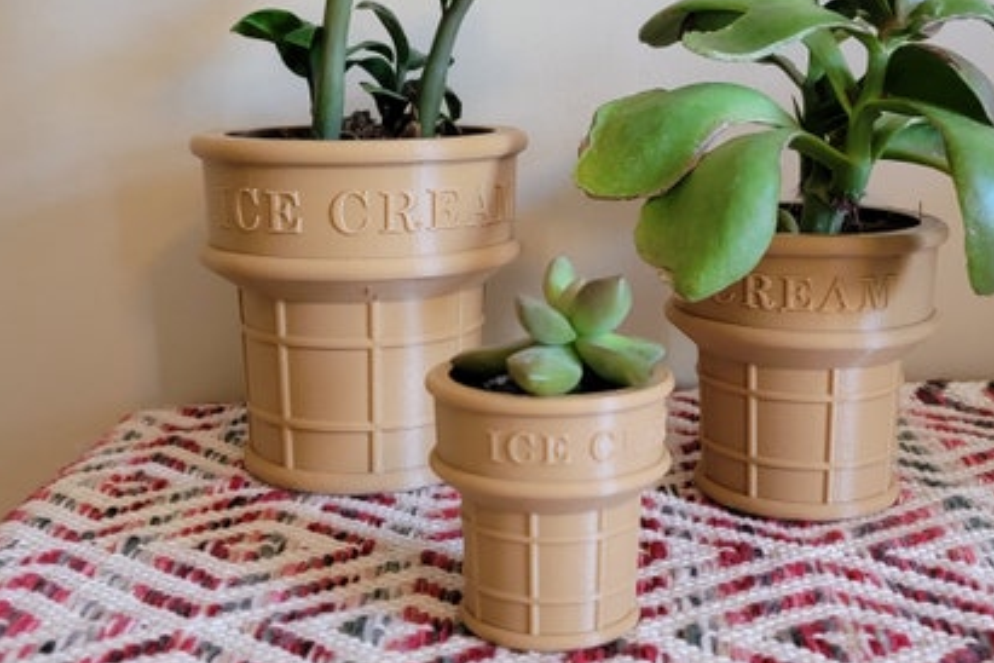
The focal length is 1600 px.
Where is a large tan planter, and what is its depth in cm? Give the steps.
Location: (351, 289)
Edges: (318, 487), (380, 143)
Apparent size = sqrt((380 - 318)**2 + (487 - 143)**2) = 350 px
True size ~ 11.7 cm
Distance = focal length * true size / apparent size = 1600 * 11.7 / 350 = 53.5 cm
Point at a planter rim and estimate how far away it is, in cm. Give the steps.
Location: (351, 146)
Edges: (192, 148), (528, 141)
Apparent size = sqrt((528 - 192)**2 + (148 - 141)**2) = 336 px
True size ~ 10.9 cm
Distance = focal length * true size / apparent size = 1600 * 10.9 / 336 = 51.9 cm
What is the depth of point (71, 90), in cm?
66.4
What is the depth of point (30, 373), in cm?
68.6
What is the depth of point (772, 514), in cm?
51.9
